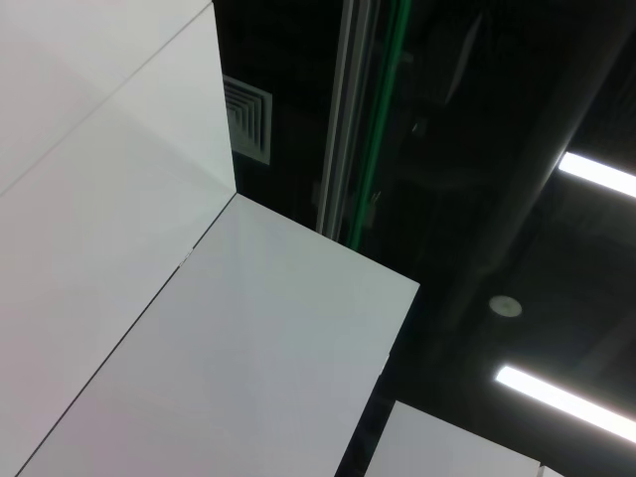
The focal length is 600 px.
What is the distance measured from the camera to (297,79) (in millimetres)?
2864

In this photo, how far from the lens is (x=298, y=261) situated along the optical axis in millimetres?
1097

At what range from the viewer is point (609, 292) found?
2945 millimetres

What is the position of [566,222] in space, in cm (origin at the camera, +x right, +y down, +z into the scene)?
(113.9, -8.8, 271.9)

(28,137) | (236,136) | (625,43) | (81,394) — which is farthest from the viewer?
(236,136)

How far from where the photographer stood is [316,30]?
2620 mm

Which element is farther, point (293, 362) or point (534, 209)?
point (534, 209)

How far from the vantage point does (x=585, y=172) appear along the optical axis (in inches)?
95.33

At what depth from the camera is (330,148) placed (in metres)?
2.68

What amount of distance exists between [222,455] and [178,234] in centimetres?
35.7

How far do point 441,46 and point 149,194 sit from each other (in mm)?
1713

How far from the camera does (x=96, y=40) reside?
669 mm

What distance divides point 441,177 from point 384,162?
284 mm

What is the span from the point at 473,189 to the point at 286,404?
2.07 meters

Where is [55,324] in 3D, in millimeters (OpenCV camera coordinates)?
(-329, 106, 784)

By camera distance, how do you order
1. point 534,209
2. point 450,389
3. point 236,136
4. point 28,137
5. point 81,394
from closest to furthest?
point 28,137, point 81,394, point 534,209, point 236,136, point 450,389

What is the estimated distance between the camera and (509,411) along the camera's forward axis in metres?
4.28

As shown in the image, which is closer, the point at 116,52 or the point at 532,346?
the point at 116,52

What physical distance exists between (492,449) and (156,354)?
102.1 cm

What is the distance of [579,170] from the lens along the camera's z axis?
2430 millimetres

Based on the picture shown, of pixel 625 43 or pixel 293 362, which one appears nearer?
pixel 293 362

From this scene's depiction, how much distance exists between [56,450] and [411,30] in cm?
194.8

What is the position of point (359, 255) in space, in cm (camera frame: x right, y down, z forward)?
(9.0, 2.6, 113.1)
